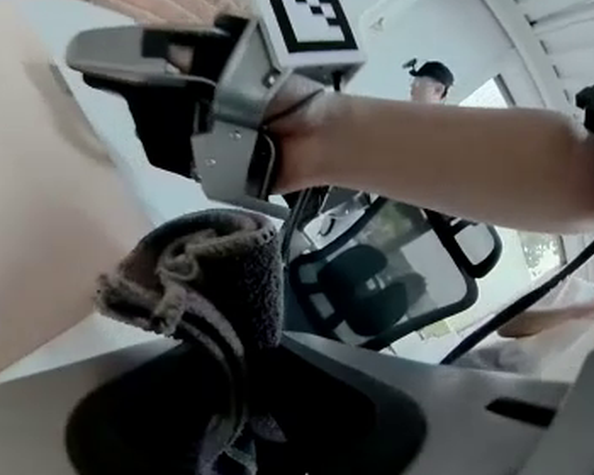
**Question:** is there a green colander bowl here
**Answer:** No

